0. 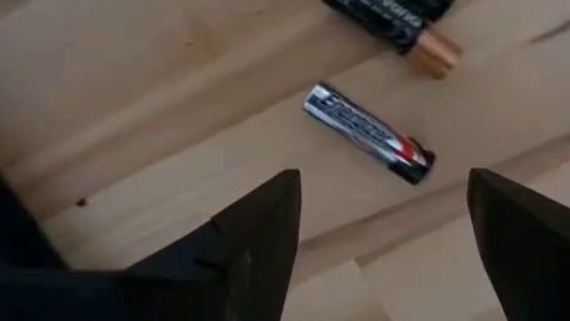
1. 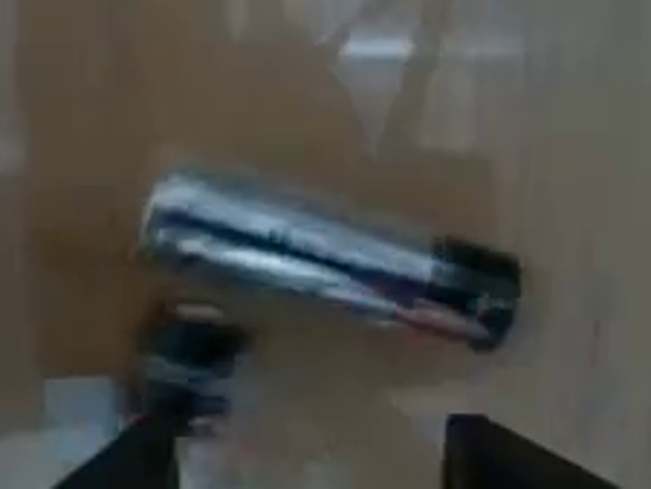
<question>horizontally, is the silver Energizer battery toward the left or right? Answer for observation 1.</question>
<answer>Left</answer>
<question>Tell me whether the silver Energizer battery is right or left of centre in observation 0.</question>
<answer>Right</answer>
